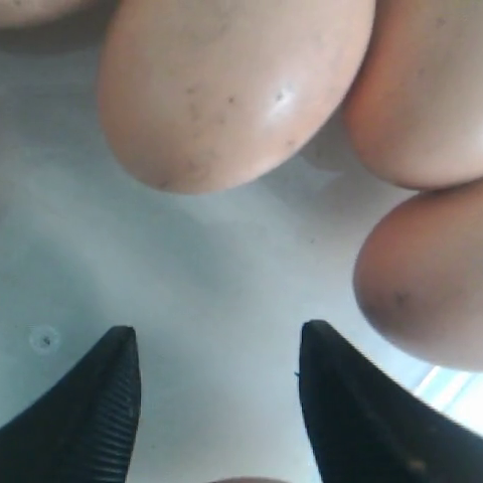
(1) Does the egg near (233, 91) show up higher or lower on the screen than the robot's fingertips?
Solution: higher
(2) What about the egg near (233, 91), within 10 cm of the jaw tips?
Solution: yes
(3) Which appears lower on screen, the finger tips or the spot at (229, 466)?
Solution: the spot at (229, 466)
